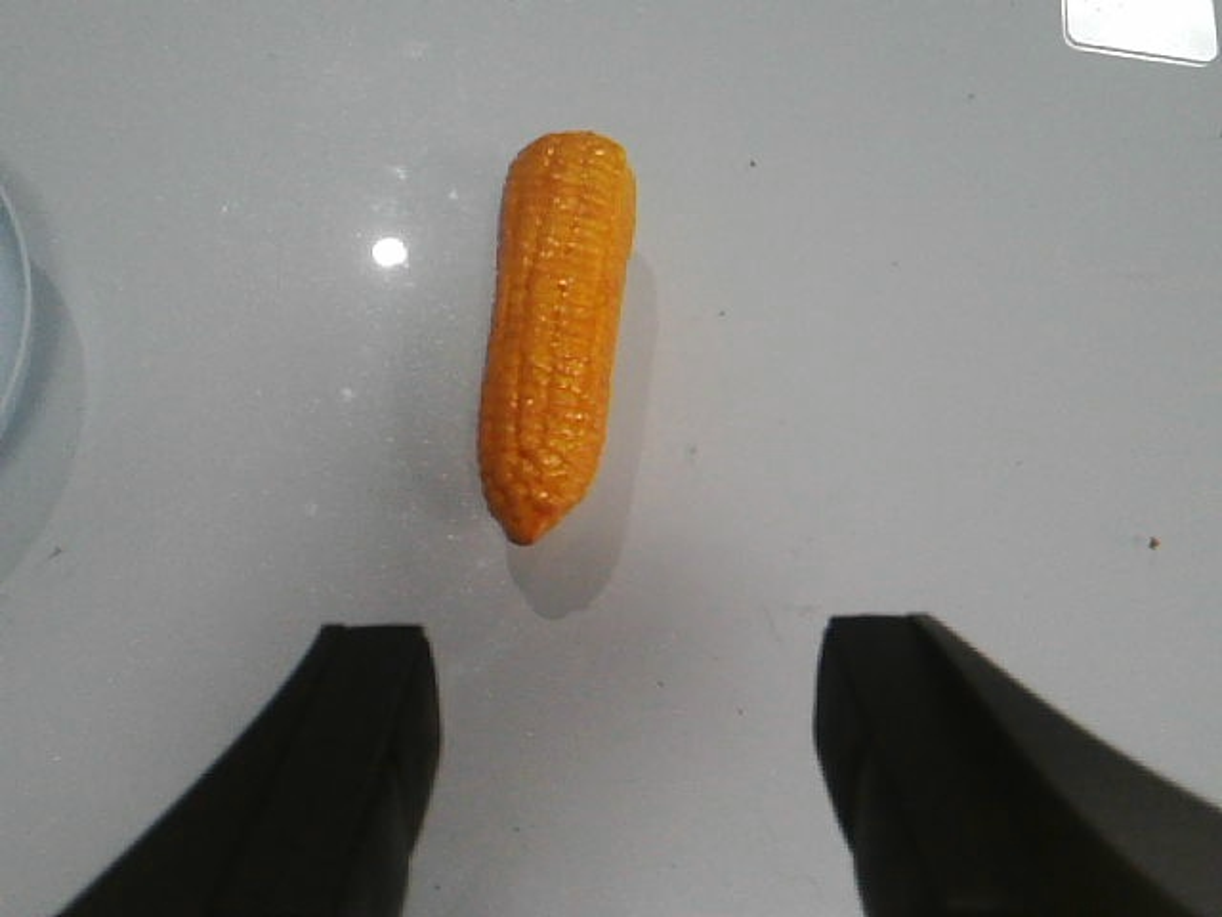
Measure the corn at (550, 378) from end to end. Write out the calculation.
Physical size ~ 13.2 cm
Edge pixels: (533, 541), (576, 132)
Size in the image = sqrt((576 - 533)**2 + (541 - 132)**2) = 411 px
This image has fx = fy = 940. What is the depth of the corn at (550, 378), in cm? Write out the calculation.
Distance from the camera = focal length * physical size / size in the image = 940 * 13.2 / 411 = 30.2 cm
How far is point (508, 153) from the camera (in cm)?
35.0
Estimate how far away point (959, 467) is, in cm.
31.3
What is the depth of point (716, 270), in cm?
33.6
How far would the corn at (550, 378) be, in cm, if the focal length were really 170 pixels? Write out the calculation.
Distance from the camera = focal length * physical size / size in the image = 170 * 13.2 / 411 = 5.5 cm
